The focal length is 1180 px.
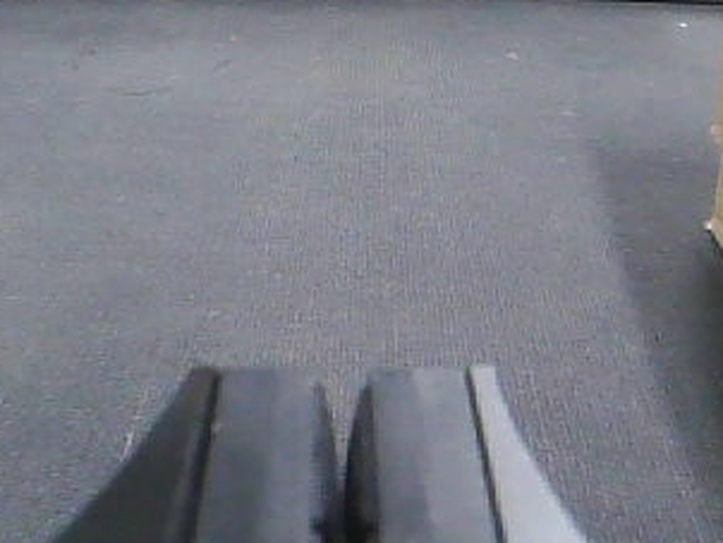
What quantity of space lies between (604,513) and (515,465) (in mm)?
298

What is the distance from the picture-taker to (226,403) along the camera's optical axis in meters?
0.097

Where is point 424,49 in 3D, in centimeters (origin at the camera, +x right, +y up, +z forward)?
(4.5, 15.7, 82.7)

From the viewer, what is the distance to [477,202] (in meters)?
0.590

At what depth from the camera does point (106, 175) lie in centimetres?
59.9

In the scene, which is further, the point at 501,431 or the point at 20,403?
the point at 20,403

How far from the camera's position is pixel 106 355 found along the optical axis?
44.5cm

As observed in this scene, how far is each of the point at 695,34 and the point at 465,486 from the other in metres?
0.852

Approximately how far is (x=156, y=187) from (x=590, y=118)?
273mm

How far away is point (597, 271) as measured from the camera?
1.722 feet

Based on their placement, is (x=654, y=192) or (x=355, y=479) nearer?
(x=355, y=479)

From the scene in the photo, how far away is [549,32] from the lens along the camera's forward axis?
2.868ft

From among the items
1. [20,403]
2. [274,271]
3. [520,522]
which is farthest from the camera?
[274,271]

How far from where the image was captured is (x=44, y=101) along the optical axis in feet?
2.298

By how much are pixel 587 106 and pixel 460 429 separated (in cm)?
65.7

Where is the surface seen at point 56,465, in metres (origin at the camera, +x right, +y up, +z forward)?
(-0.097, -0.061, 0.385)

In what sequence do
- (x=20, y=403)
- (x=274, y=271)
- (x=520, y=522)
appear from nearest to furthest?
(x=520, y=522) → (x=20, y=403) → (x=274, y=271)

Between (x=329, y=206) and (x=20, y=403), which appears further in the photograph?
(x=329, y=206)

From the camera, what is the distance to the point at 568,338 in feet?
1.552

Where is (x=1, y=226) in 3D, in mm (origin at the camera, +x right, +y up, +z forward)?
(-166, 21, 543)

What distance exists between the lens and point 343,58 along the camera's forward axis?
2.615ft

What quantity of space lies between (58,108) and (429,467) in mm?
635
